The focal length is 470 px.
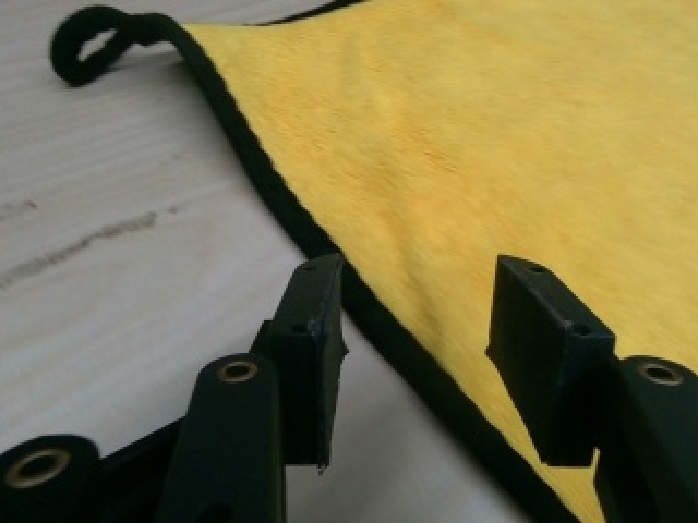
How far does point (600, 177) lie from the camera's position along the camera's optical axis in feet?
0.64

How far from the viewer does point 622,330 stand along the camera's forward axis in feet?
0.50

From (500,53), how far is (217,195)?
16.8cm

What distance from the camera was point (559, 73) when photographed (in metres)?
0.24

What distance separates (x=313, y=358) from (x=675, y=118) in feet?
0.81

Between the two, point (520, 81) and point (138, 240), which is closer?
point (138, 240)

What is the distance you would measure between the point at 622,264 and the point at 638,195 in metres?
0.04

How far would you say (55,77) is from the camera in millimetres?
193

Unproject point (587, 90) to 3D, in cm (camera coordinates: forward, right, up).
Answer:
(23.0, 12.0, 8.6)

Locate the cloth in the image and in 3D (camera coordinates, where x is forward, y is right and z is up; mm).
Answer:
(568, 164), at (197, 94, 42)

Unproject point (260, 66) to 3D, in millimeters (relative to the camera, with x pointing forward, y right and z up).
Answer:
(212, -39, 87)

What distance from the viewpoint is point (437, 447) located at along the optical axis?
12.7 centimetres

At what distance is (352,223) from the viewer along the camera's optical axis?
0.547ft

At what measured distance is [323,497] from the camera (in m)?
0.12

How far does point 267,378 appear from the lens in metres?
0.06

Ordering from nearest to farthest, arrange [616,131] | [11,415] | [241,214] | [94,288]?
[11,415] → [94,288] → [241,214] → [616,131]

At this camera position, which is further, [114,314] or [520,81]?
[520,81]

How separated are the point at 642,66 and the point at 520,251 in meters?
0.17
